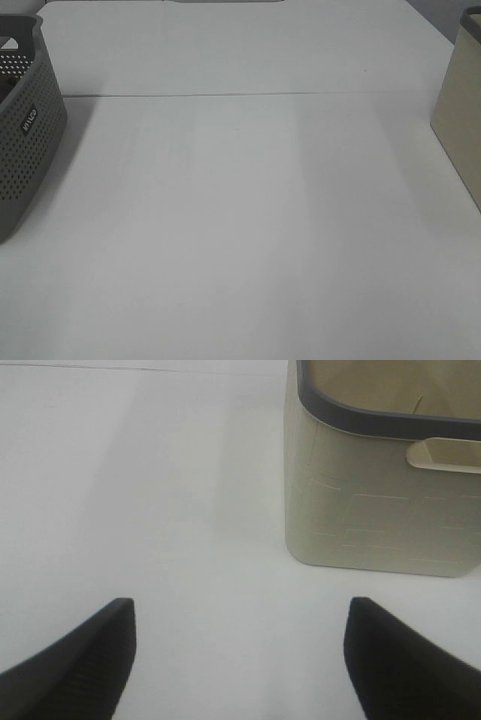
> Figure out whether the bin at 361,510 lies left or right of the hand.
right
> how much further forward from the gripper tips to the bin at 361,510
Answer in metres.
0.212 metres
